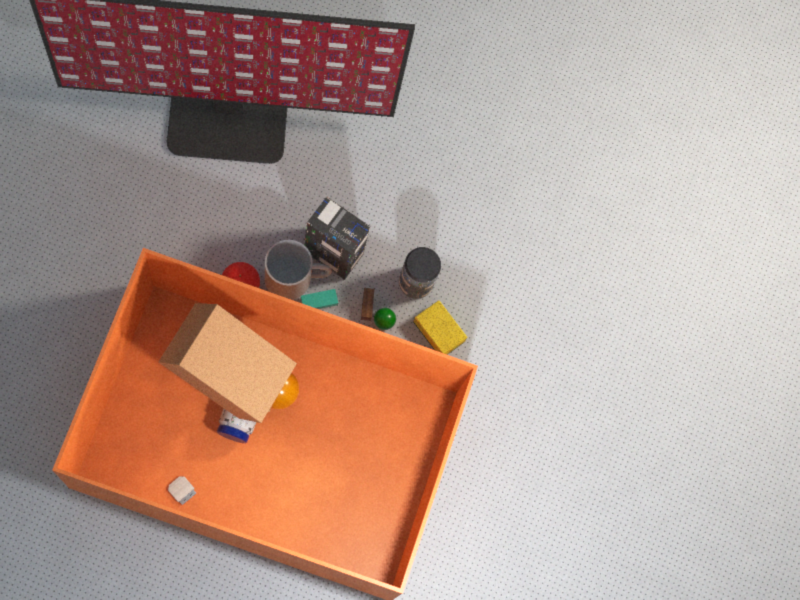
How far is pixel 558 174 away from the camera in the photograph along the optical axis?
2.824m

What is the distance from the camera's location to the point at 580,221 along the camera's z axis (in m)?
2.804

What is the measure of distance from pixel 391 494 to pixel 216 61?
822mm

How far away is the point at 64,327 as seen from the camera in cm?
265.8

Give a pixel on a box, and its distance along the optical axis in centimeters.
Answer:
[336, 237], 256.5 centimeters

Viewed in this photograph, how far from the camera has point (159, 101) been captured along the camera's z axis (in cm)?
278.6

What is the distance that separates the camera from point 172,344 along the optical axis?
2453 mm

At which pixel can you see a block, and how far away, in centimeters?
(367, 304), 269.7 centimeters

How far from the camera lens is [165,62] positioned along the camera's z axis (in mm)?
2546

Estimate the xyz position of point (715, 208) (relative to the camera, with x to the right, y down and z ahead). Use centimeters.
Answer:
(60.8, -17.6, 283.7)

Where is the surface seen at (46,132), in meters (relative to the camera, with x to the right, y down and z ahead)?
(-0.661, -0.313, 2.749)

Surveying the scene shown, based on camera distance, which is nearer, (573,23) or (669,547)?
(669,547)

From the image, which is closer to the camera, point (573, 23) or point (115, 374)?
point (115, 374)

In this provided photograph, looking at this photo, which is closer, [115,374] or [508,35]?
[115,374]

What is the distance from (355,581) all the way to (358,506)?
198 mm

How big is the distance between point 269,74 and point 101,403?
2.121ft

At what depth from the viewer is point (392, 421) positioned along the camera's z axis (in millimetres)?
2668

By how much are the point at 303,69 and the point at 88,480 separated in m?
0.785

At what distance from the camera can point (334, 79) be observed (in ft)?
8.448
